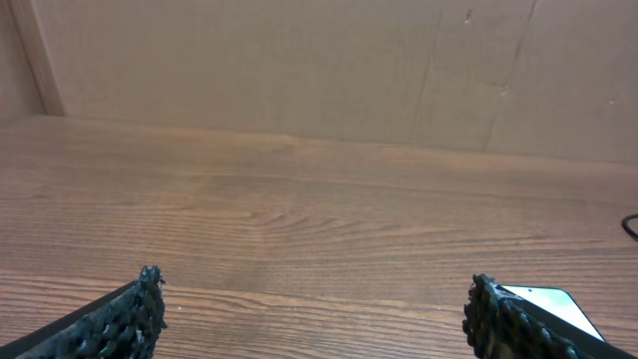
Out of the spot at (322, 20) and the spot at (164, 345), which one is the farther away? The spot at (322, 20).
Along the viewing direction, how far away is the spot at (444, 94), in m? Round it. ~0.58 meters.
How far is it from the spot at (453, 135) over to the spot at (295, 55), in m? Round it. ~0.33 meters.
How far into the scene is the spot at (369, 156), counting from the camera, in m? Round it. ~0.57 meters.
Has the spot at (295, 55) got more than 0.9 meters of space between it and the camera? No.
